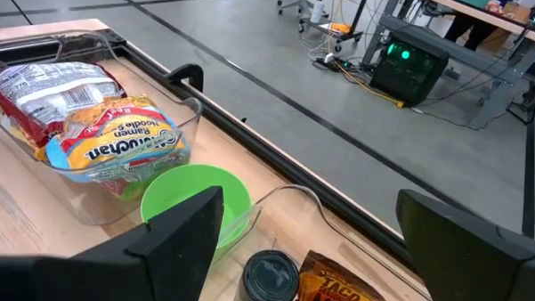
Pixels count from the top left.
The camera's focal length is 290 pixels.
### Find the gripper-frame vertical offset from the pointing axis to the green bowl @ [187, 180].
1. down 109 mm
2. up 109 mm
1

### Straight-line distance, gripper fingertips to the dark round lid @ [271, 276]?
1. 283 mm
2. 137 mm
2

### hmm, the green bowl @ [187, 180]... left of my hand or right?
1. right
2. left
2

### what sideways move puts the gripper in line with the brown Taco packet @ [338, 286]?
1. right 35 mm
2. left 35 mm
1

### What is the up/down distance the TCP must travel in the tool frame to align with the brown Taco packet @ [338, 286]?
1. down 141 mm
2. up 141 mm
1

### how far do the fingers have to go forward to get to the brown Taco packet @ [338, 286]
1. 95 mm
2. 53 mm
1

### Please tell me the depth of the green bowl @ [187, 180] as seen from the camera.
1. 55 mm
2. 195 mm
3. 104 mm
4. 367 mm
4

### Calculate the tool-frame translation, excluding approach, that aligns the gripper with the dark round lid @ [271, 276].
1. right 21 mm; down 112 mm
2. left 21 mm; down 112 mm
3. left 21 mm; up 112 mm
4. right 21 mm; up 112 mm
2

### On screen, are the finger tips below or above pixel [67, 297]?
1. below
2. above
2

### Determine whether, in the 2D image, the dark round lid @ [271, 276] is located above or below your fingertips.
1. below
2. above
1

